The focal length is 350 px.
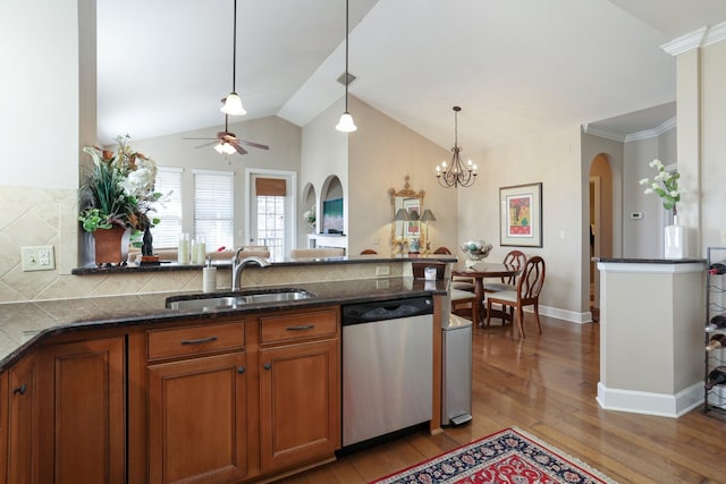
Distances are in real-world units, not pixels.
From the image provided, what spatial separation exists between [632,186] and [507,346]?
3.43m

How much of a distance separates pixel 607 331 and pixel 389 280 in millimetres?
1668

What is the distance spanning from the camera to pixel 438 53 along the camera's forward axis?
420 cm

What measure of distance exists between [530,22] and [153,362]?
4076mm

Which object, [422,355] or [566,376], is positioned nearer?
[422,355]

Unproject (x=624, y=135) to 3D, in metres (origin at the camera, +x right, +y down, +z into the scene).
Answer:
(3.85, -1.57, 5.23)

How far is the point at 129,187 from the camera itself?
189 cm

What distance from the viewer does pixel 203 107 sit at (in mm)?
5453

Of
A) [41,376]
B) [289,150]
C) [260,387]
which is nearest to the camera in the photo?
[41,376]

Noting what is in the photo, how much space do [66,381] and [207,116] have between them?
557cm

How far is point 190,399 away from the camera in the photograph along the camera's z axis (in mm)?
1570

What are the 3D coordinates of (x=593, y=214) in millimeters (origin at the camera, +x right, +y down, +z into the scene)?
(4446, -524, 6836)

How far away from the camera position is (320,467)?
193cm

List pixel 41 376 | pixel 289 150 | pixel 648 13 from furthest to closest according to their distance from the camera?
pixel 289 150
pixel 648 13
pixel 41 376

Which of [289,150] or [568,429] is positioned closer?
[568,429]

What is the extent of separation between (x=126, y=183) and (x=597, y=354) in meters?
4.33

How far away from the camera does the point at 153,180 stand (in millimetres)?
1953

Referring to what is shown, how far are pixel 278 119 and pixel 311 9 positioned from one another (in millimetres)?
4239

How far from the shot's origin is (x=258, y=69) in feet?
14.7

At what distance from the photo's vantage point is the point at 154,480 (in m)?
1.52

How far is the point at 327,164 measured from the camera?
6391 millimetres

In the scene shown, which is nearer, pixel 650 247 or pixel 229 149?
pixel 229 149

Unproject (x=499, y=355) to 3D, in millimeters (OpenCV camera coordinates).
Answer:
(1408, 1169, 3656)
